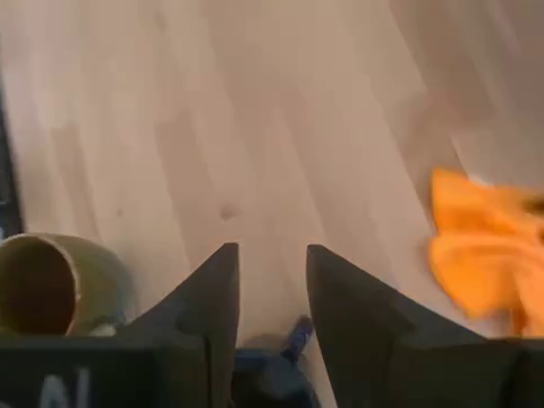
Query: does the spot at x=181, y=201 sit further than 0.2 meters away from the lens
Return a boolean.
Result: True
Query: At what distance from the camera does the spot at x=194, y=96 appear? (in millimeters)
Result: Approx. 420 millimeters
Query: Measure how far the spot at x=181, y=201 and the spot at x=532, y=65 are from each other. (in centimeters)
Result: Approx. 38.0 centimeters
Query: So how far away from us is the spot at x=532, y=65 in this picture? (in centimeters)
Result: Approx. 37.5 centimeters
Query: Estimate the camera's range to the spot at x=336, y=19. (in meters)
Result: Approx. 0.409 meters
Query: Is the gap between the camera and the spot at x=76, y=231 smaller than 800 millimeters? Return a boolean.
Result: True
